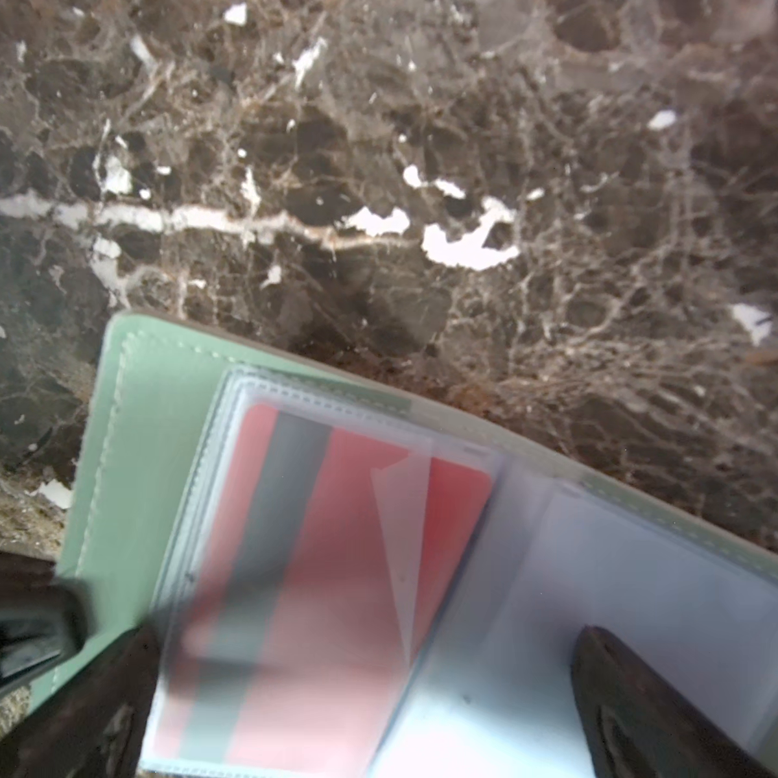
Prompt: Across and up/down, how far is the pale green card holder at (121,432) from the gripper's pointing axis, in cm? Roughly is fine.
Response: Left: 5 cm, up: 4 cm

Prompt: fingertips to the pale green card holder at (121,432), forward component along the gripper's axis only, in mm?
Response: Approximately 16 mm

